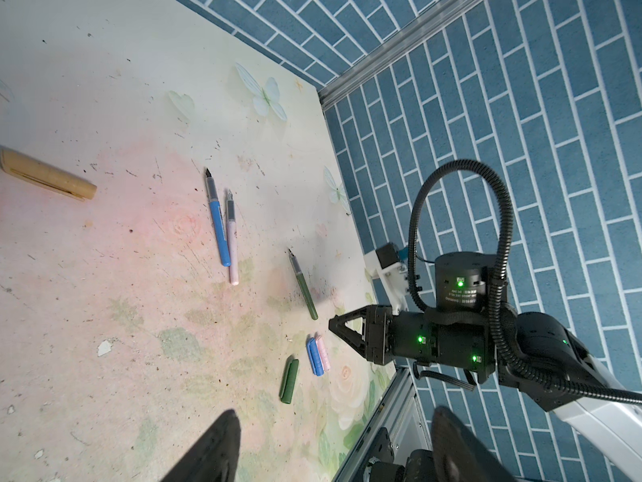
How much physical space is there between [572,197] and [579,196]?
1.0cm

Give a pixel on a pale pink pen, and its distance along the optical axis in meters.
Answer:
(232, 242), 0.371 meters

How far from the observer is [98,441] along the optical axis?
0.718 ft

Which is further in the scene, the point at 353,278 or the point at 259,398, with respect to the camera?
the point at 353,278

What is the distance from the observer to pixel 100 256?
26.0 centimetres

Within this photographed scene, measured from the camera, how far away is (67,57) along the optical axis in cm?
28.8

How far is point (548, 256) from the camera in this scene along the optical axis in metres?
0.53

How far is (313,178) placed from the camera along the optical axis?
1.910ft

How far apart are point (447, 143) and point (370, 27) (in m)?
0.28

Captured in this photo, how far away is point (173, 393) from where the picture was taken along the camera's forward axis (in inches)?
10.63

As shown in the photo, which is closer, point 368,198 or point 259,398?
point 259,398

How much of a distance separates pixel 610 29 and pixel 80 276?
32.10 inches

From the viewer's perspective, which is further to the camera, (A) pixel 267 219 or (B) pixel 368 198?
(B) pixel 368 198

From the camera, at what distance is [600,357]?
49.3 centimetres

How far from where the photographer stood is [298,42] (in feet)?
1.86

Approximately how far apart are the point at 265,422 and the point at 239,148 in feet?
1.21

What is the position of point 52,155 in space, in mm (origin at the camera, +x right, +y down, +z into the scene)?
(-234, -69, 256)

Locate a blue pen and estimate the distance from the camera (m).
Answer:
(217,221), 0.360 m

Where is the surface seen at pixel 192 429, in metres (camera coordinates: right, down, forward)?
(-0.132, 0.183, 0.274)
